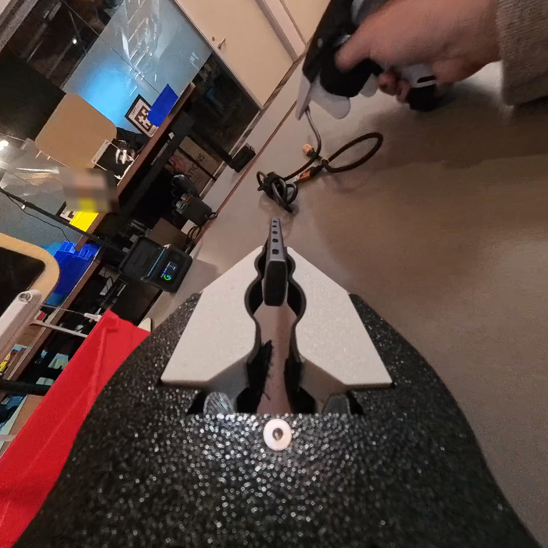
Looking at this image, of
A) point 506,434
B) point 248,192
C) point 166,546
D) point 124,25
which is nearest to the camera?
point 166,546

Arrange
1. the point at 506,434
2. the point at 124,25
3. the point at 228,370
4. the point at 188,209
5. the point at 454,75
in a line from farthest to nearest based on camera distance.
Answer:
1. the point at 124,25
2. the point at 188,209
3. the point at 454,75
4. the point at 506,434
5. the point at 228,370

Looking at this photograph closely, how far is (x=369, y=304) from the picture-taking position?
15.8 cm

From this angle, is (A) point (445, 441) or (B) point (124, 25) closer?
(A) point (445, 441)

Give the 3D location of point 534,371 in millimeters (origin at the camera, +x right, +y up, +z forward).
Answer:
(107, -40, 95)

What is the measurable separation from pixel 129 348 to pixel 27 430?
14.7 cm

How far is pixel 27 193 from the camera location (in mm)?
2802

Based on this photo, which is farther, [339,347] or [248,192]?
[248,192]

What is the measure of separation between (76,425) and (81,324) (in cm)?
252.7

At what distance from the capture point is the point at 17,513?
0.218 meters

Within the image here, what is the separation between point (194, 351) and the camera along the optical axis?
0.236 ft

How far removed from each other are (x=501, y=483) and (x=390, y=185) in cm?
18.9

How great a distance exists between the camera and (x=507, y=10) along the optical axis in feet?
0.387

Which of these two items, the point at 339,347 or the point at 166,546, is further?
the point at 339,347

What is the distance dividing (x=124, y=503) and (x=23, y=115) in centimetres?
171.7

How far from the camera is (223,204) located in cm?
48.1

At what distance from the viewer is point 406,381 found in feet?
0.211

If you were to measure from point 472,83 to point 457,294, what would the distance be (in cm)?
18.9

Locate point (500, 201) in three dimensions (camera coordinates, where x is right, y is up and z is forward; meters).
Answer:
(0.131, 0.042, 0.134)

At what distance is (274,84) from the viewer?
3.649 meters

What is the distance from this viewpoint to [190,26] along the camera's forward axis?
2982 millimetres

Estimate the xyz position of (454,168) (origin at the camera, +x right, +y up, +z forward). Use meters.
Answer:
(0.127, 0.074, 0.163)

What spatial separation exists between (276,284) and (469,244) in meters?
0.119
